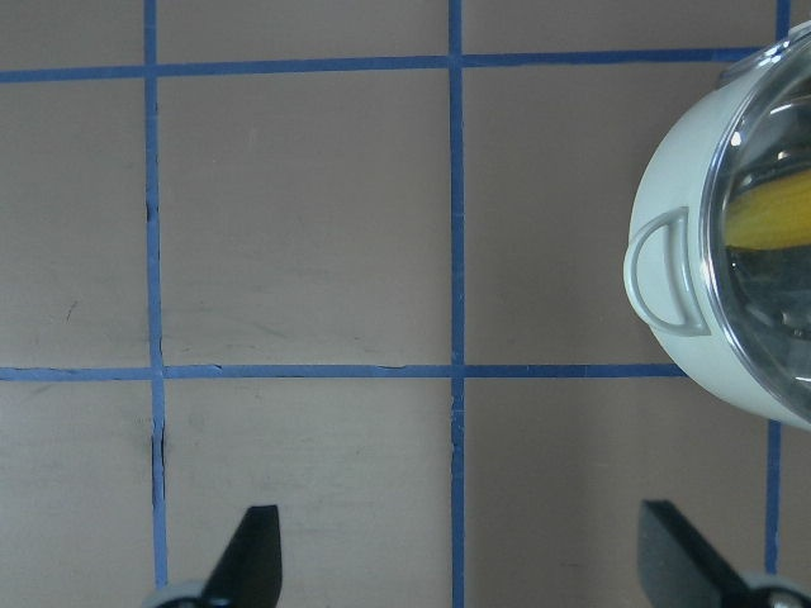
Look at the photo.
need to line the fingers up with the corn, which way, left or right?
Answer: right
Going 40cm along the direction the fingers point: short of the corn still? Yes or no?
Answer: No.
